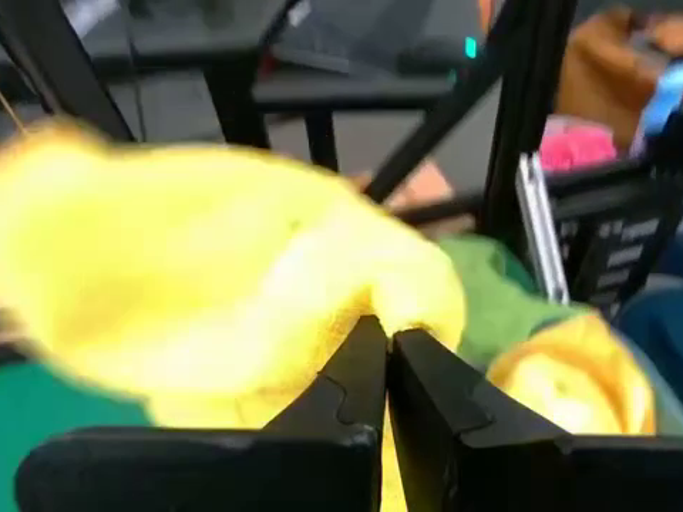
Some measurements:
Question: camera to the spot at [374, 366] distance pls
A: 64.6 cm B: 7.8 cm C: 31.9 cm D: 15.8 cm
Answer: B: 7.8 cm

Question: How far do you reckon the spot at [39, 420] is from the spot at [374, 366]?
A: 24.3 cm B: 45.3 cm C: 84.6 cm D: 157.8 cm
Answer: B: 45.3 cm

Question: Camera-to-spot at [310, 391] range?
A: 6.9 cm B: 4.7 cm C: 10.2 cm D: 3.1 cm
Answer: A: 6.9 cm

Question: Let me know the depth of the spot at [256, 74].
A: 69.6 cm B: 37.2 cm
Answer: A: 69.6 cm

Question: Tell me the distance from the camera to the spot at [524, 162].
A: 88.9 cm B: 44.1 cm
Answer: B: 44.1 cm

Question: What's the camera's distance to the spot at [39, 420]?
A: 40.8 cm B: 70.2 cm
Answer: A: 40.8 cm

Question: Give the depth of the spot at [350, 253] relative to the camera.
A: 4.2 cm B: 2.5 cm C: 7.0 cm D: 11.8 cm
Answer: D: 11.8 cm

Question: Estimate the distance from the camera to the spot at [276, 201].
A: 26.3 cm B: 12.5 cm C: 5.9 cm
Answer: B: 12.5 cm

